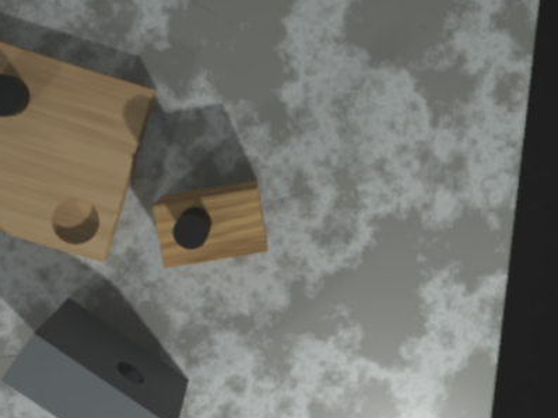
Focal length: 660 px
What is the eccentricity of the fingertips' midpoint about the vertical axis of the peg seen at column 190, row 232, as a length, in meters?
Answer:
0.050
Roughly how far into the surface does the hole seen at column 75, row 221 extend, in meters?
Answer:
0.009
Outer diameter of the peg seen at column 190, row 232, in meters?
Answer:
0.020
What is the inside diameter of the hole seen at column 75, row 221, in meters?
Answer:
0.030
